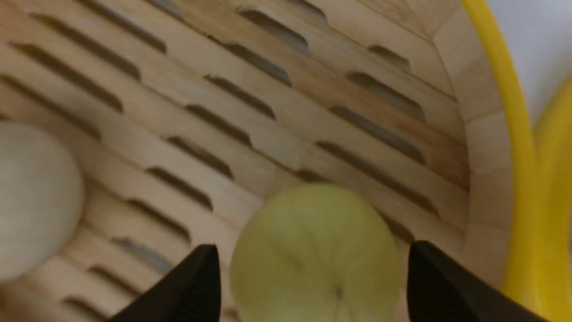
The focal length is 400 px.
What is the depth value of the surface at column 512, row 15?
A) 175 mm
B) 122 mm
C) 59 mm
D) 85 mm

A) 175 mm

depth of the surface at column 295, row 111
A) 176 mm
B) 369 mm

A) 176 mm

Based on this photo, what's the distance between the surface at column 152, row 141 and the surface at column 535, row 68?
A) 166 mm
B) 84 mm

A) 166 mm

